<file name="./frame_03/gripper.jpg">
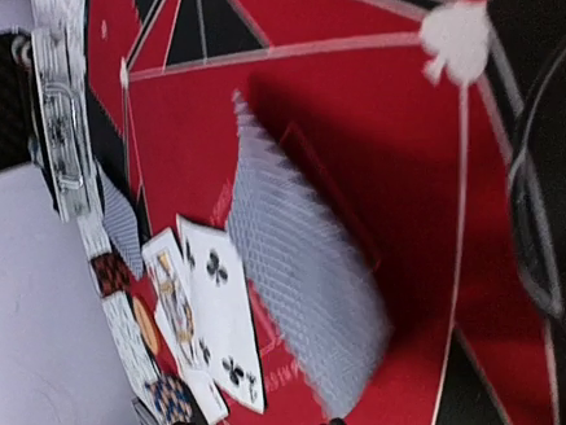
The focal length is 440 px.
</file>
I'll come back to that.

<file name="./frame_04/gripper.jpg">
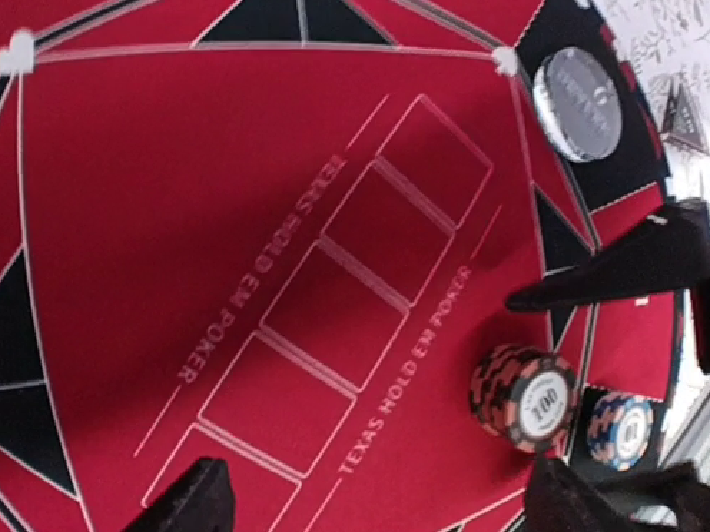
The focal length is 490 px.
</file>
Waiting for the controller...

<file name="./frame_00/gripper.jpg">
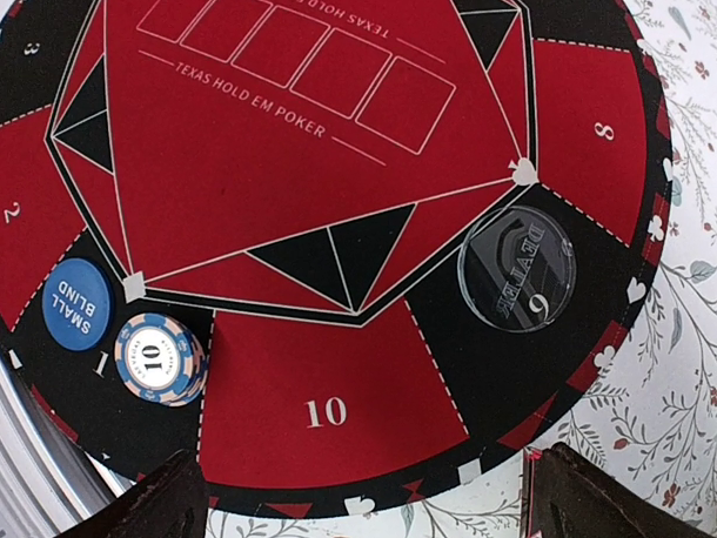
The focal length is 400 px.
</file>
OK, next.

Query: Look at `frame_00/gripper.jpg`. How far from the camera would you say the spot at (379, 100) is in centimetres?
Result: 18.5 cm or so.
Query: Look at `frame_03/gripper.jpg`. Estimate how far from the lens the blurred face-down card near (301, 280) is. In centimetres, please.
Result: I'd say 12.2 cm.
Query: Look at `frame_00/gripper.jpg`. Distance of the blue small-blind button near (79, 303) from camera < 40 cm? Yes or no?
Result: yes
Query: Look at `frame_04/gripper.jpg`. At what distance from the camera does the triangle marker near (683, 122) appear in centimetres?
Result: Roughly 26.9 cm from the viewpoint.
